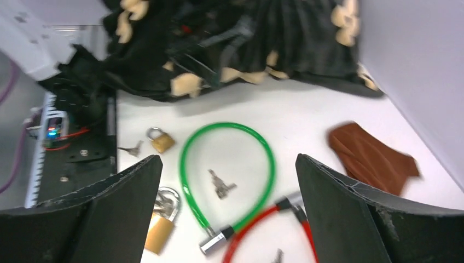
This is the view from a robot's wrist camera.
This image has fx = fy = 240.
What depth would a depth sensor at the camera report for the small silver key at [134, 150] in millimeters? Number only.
452

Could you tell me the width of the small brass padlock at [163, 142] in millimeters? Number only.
35

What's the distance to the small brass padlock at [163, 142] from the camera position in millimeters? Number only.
457

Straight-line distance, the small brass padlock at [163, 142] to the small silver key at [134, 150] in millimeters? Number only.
57

